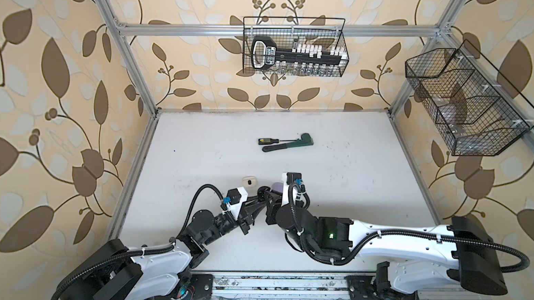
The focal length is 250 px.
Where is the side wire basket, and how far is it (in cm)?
(448, 81), 86.7 cm
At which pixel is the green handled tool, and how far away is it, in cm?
(305, 139), 110.4 cm
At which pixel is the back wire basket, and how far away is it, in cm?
(312, 53), 82.6 cm
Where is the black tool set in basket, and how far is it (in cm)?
(305, 57), 83.8 cm
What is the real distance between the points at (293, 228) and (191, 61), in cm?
81.6
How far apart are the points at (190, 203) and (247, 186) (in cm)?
27.6
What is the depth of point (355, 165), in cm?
103.6
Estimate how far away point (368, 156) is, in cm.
106.7
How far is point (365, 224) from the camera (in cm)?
52.0
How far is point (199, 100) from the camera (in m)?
1.216
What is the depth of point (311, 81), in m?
1.138
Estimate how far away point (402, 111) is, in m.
1.205
